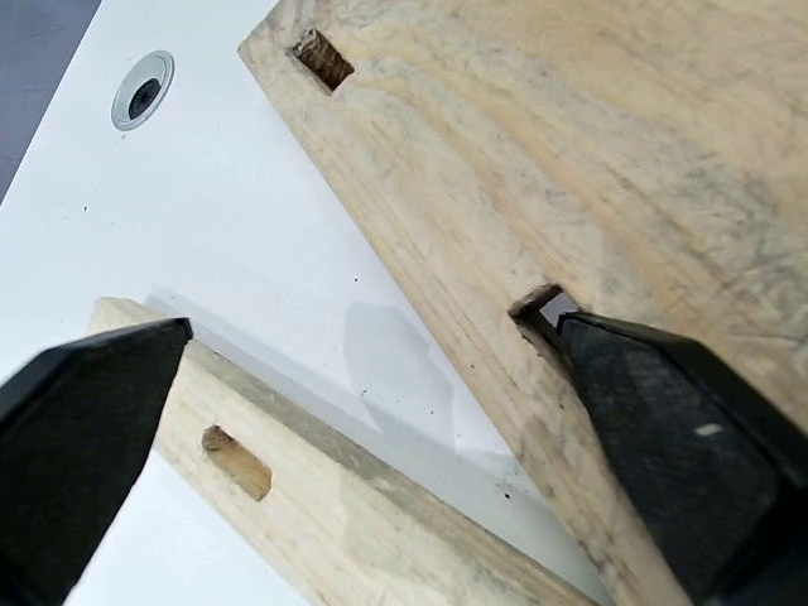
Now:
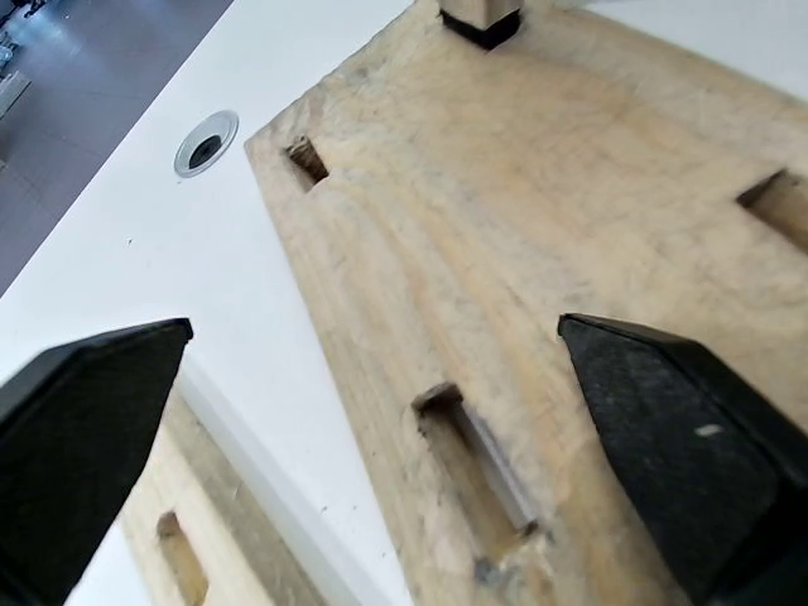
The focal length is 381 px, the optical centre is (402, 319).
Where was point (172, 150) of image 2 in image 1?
[107, 103]
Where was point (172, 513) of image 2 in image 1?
[214, 426]
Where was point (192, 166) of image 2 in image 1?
[133, 116]
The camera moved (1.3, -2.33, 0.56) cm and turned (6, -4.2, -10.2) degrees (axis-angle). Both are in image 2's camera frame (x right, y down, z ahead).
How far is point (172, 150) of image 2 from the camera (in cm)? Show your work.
Match in image 1: (107, 103)
Lens distortion: small
Without the rotation = (107, 103) rotated by (-6, 4.2, 10.2) degrees = (198, 121)
Shift in y = 121 - 150 = -29 px
Pixels from centre = 121 - 319 = -198 px
Depth = (focal length * move down - pixels from centre * move ahead) / shift = (381 * (-2.33) - (-198) * 0.56) / (-29) = (-887.73 - (-110.88)) / (-29) = -776.85 / (-29) = 26.8 cm
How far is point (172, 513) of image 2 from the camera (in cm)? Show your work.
Match in image 1: (214, 426)
Lens distortion: small
Without the rotation = (214, 426) rotated by (-6, 4.2, 10.2) degrees = (223, 433)
Shift in y = 433 - 513 = -80 px
Pixels from centre = 433 - 319 = 114 px
Depth = (focal length * move down - pixels from centre * move ahead) / shift = (381 * (-2.33) - 114 * 0.56) / (-80) = (-887.73 - 63.84) / (-80) = -951.57 / (-80) = 11.9 cm
